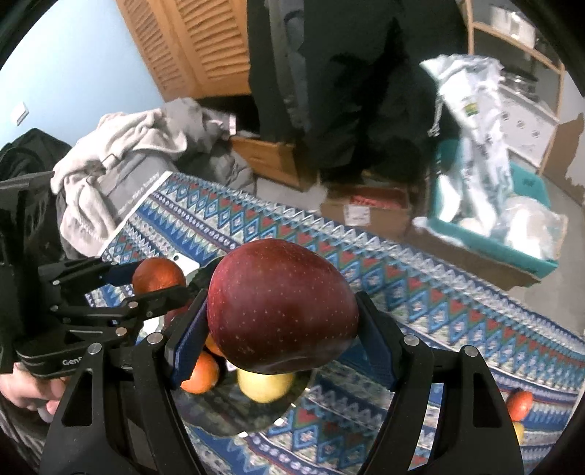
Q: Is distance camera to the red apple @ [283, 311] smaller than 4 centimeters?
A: No
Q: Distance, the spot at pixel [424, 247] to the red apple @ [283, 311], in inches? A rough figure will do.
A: Just about 16 inches.
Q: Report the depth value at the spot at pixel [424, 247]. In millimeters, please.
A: Roughly 387 millimeters.
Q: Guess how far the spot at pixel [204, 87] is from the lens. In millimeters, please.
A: I'd say 686 millimeters.
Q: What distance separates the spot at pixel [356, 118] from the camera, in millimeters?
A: Around 415 millimeters.
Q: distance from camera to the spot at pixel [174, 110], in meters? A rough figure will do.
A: About 0.65 meters.
